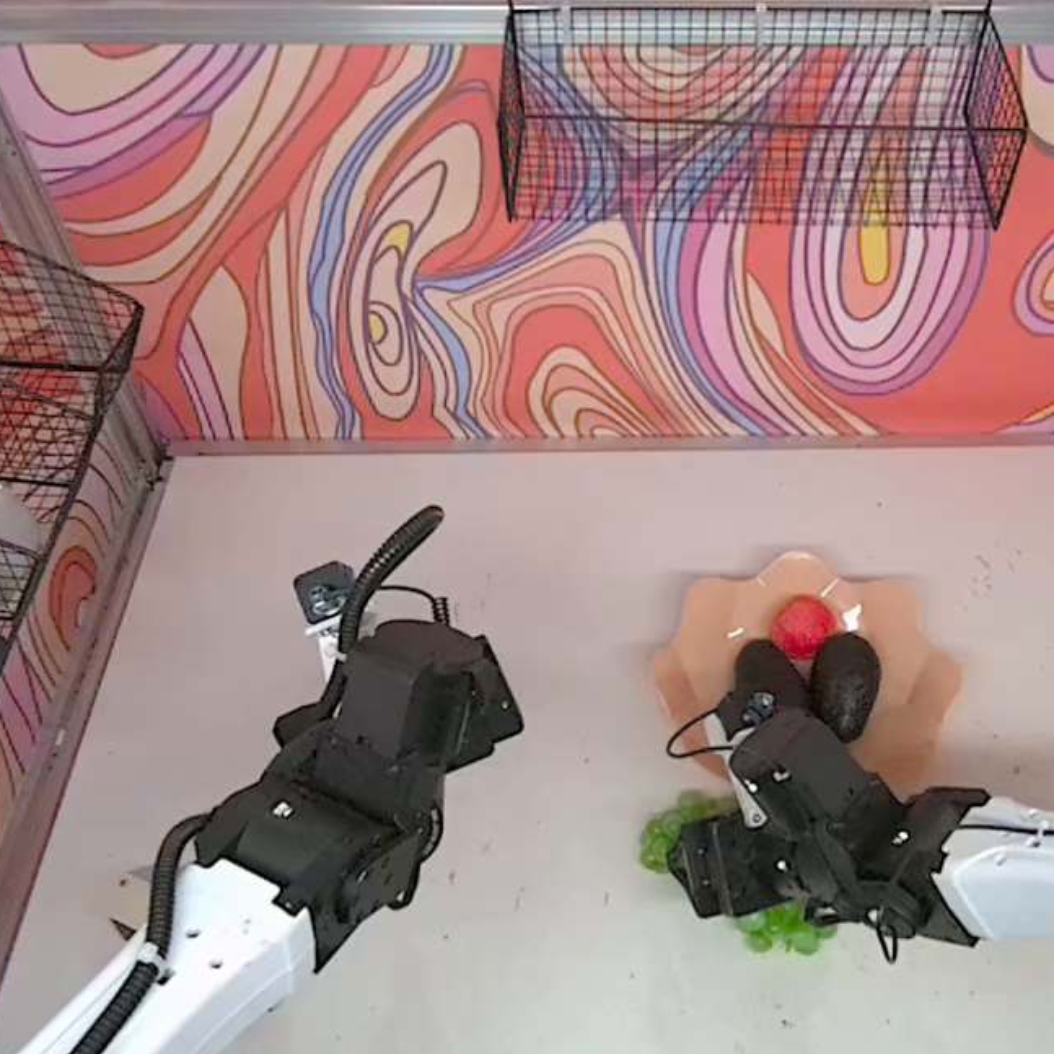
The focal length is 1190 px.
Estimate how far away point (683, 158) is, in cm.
104.4
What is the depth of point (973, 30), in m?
0.916
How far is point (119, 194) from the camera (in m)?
1.041
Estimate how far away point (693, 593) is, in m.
1.058
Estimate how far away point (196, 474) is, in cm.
124.7
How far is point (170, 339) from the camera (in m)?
1.170
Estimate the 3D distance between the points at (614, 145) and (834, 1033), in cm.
74.4
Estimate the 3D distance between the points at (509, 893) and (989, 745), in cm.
42.0
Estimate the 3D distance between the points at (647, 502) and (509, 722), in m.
0.552
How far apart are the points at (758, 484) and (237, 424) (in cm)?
55.1
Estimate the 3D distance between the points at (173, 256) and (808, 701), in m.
0.704
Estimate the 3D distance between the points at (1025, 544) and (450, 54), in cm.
68.3
